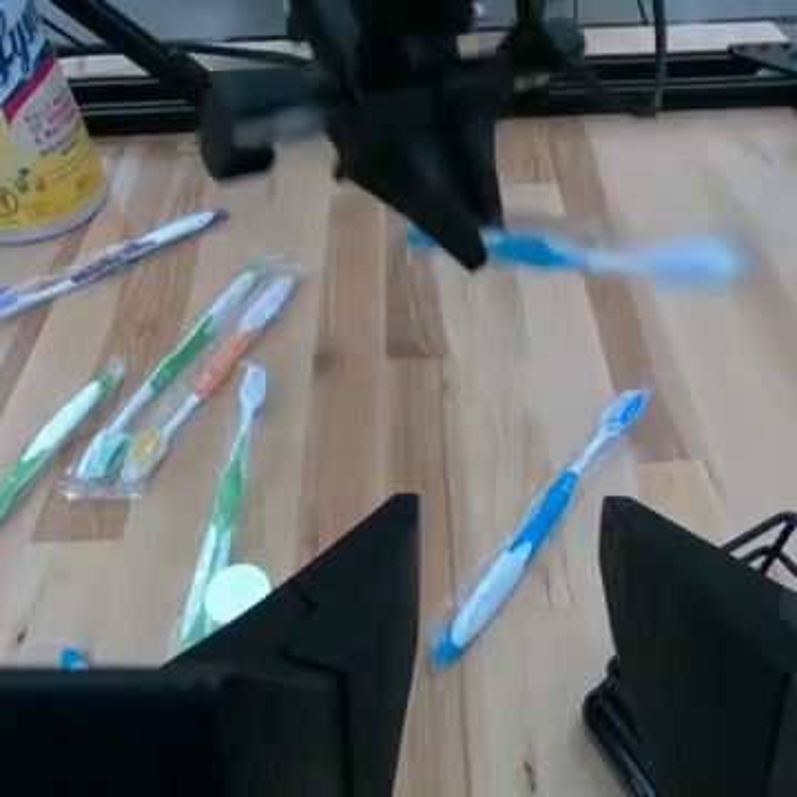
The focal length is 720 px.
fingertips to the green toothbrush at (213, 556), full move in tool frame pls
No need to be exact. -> It's 12 centimeters left, 14 centimeters down and 20 centimeters forward in the gripper's frame.
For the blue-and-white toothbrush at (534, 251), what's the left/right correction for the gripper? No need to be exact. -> 3 centimeters right, approximately.
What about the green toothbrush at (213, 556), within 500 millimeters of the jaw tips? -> Yes.
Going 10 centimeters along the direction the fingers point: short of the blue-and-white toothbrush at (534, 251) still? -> Yes.
